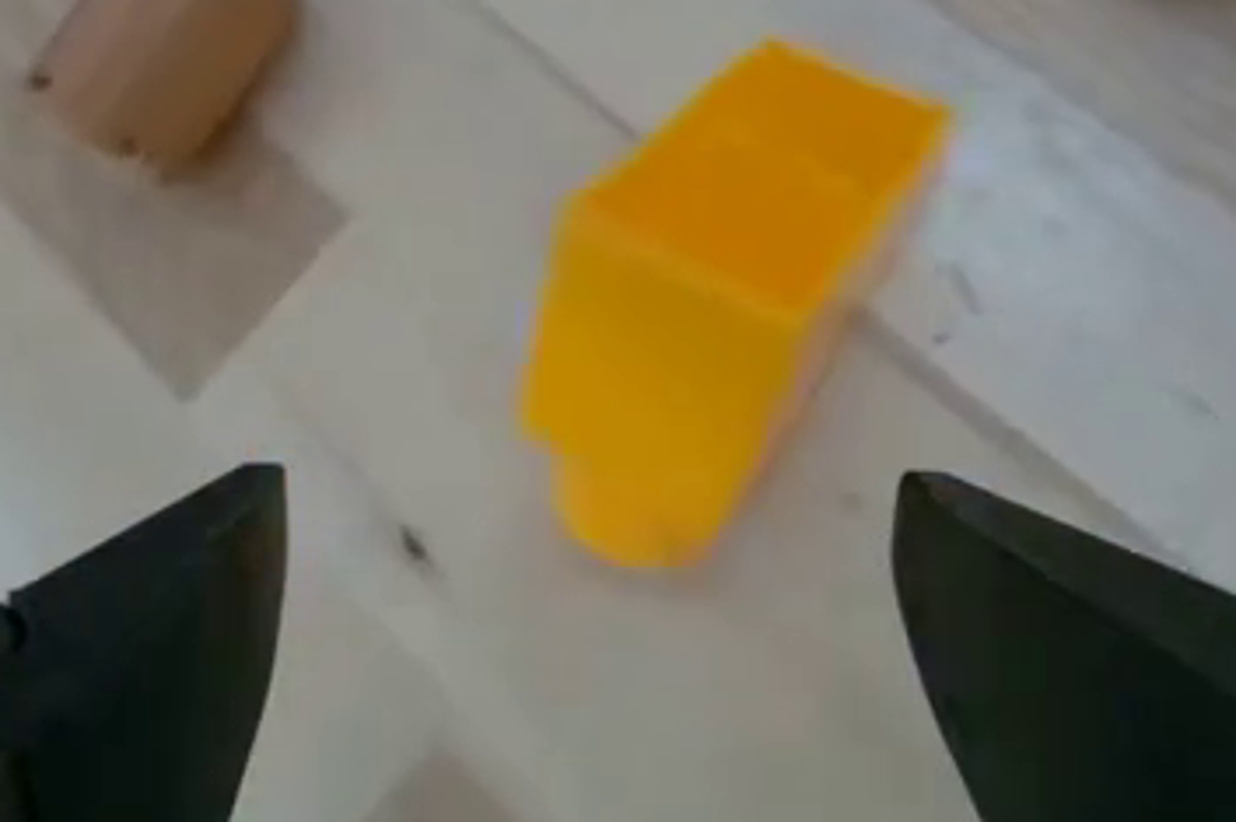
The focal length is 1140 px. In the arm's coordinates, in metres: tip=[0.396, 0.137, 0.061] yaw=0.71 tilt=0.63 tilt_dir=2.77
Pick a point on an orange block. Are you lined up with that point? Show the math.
Orange block: at (716, 285)
Going straight down, the gripper lands at: (681, 521)
Error right in the image ≈ 0.009 m
Error up in the image ≈ 0.027 m
Image right, in the arm's axes = (cos(yaw), sin(yaw)) = (cos(0.71), sin(0.71)) = (0.758, 0.652)
Image up, in the arm's axes = (-sin(yaw), cos(yaw)) = (-0.652, 0.758)
Move = error right × image right + error up × image up = 0.009 × (0.758, 0.652) + 0.027 × (-0.652, 0.758) = (-0.011, 0.026) m
New position = tip + move = (0.396, 0.137) + (-0.011, 0.026) = (0.385, 0.163) m
Length of the move = √((-0.011)² + 0.026²) = 0.028 m
Lined up (within 0.02 m)? 0.028 ≥ 0.02, so no
